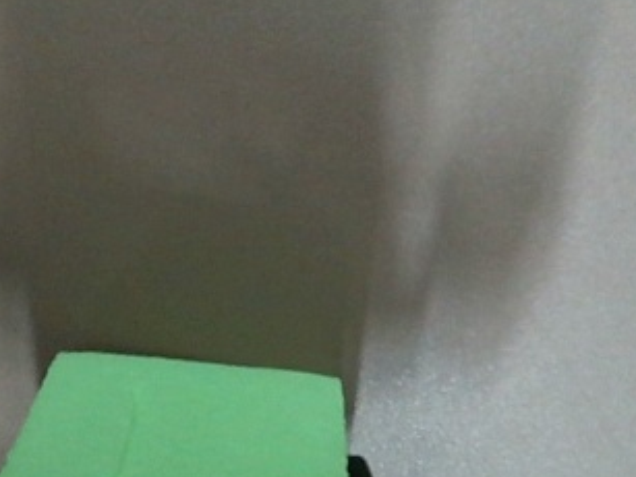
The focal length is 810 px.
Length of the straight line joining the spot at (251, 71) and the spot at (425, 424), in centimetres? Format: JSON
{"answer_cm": 8.1}
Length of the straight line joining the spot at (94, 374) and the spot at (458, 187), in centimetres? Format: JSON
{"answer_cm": 7.9}
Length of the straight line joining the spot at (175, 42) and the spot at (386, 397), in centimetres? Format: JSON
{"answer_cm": 8.4}
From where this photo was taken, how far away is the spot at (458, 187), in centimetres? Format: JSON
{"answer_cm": 15.5}
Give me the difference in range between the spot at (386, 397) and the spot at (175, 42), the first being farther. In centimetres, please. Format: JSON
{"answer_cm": 2.3}
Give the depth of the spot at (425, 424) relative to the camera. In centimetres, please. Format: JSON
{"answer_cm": 17.2}
